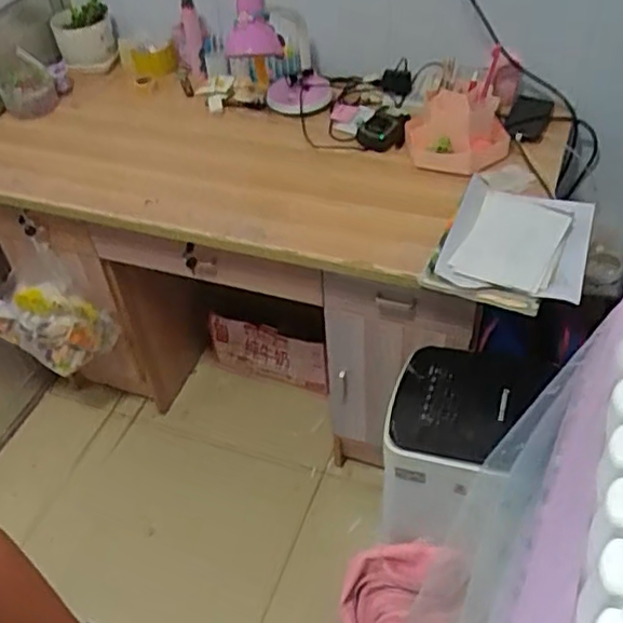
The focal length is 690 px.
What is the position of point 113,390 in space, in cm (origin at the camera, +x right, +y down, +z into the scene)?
(-53.9, 21.5, 185.7)

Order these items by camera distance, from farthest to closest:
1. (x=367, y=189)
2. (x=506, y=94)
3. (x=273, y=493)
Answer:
(x=273, y=493) → (x=506, y=94) → (x=367, y=189)

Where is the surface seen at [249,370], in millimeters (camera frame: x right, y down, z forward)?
(-170, 164, 1882)

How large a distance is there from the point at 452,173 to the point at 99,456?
3.780ft

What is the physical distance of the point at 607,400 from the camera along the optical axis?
676 millimetres

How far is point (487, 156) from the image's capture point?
1.299 meters

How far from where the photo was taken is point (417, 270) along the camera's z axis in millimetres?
1069

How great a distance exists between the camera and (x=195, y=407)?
1.828 meters

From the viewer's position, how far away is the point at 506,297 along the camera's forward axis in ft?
3.395

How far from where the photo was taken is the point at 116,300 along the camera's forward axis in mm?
1517

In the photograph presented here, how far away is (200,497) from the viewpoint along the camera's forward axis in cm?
171.7

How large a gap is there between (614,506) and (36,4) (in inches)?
64.22

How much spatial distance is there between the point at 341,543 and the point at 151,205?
0.844m

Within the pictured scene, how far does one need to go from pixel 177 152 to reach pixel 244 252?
38.1 centimetres

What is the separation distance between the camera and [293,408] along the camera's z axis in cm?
176.7

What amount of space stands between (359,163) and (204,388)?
79.8cm

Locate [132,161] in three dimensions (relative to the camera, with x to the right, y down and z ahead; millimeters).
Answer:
(-374, -312, 1439)

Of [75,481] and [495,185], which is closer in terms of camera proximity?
[495,185]

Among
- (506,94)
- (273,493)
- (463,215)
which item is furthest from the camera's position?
(273,493)

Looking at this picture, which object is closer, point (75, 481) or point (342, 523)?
point (342, 523)

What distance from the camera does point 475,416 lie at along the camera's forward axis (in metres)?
1.061

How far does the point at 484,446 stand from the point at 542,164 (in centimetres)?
58.0

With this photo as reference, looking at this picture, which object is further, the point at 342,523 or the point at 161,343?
the point at 161,343
